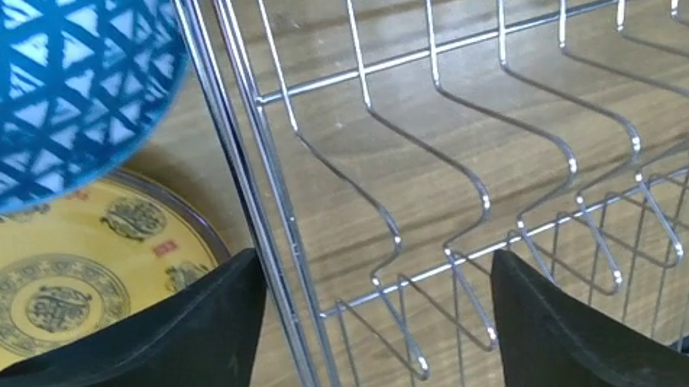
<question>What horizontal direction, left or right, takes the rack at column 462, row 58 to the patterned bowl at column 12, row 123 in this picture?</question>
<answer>Left</answer>
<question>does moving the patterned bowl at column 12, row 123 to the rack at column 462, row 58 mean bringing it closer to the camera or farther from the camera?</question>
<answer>Farther</answer>
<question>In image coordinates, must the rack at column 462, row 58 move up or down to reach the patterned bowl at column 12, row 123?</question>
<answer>Down</answer>
